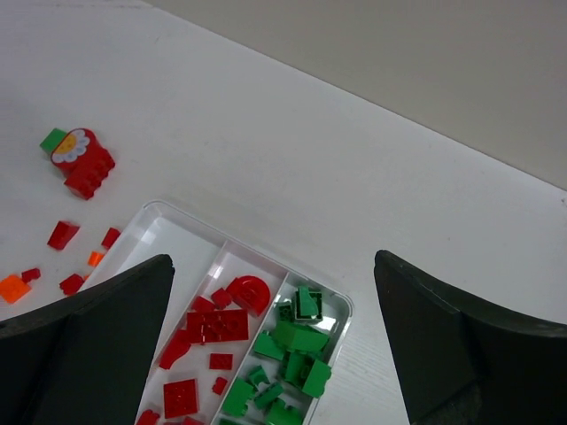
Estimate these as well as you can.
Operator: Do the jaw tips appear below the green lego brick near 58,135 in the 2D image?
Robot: yes
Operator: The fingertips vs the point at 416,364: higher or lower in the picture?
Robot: higher
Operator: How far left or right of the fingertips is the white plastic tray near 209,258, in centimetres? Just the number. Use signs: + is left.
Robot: +8.6
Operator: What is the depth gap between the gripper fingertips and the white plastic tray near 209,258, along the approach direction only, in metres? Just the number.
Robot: 0.152
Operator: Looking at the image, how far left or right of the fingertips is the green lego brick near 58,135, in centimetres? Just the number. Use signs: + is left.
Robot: +28.2
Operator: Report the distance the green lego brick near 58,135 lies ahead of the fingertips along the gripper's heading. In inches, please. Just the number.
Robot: 11.1
